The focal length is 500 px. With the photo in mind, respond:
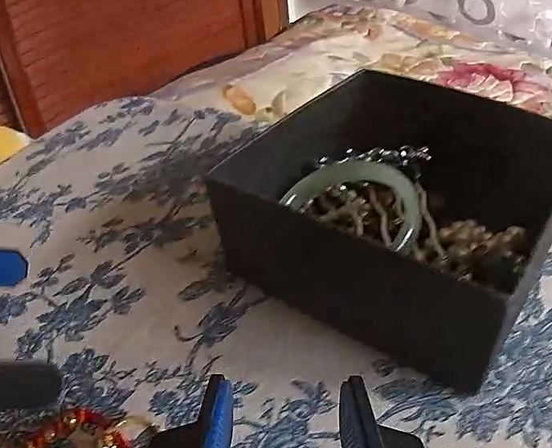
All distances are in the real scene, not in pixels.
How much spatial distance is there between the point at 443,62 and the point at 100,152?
1011mm

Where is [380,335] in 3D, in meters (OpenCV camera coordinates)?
(0.040, 0.042, 0.182)

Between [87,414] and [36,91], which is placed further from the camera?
[36,91]

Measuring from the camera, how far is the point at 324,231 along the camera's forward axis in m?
0.169

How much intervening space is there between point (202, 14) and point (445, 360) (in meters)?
1.187

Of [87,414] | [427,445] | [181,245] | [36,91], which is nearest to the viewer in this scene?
[427,445]

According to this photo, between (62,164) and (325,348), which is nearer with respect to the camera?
(325,348)

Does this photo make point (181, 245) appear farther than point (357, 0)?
No

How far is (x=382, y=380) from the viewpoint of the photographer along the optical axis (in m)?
0.180

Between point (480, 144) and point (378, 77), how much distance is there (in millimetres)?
68

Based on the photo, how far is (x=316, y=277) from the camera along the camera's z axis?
188mm

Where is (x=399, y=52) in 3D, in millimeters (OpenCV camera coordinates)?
(310, -441, 1182)

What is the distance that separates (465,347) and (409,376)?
0.034 metres

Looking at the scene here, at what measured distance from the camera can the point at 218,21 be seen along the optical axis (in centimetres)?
122.3

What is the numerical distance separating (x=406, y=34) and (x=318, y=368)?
4.054 feet

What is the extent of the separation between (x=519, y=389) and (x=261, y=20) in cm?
135.0

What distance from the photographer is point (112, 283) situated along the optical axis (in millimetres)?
240

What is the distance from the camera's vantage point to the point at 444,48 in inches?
46.84

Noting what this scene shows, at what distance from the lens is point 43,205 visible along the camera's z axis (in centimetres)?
30.8

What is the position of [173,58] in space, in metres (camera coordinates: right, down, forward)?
(-0.247, -0.407, 1.145)

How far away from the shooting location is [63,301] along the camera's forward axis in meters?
0.234

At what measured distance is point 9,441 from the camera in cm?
17.2

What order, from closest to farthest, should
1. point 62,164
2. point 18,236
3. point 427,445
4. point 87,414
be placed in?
point 427,445 → point 87,414 → point 18,236 → point 62,164
